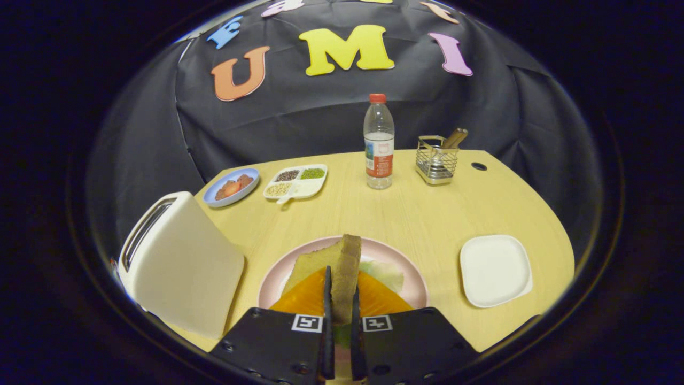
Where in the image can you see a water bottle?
[378, 144]

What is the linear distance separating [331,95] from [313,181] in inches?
17.45

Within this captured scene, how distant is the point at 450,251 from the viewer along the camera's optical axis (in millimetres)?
236

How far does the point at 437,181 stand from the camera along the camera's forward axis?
383 mm

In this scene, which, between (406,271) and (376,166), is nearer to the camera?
(406,271)

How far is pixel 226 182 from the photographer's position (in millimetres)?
481

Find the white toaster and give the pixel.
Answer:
[179,264]

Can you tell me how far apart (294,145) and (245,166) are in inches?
9.37

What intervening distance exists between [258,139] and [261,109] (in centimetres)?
15.9

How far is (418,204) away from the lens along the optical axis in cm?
34.8

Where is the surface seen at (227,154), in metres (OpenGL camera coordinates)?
(-0.588, 0.238, -0.671)

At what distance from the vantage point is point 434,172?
1.243ft

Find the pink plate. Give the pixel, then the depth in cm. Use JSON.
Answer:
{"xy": [413, 277], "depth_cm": 18.6}

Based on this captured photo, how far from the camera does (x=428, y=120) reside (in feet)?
2.050

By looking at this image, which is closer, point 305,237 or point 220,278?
point 220,278

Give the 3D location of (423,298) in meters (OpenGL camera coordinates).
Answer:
(0.093, -0.141, -0.157)

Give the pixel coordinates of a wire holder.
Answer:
[437,158]

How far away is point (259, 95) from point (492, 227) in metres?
0.926

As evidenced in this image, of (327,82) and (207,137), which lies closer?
(327,82)

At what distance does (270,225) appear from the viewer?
1.049 ft

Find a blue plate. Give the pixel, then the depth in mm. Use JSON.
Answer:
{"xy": [231, 186], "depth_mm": 424}

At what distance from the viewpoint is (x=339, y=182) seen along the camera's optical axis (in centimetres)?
45.1

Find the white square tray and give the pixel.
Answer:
(495, 269)
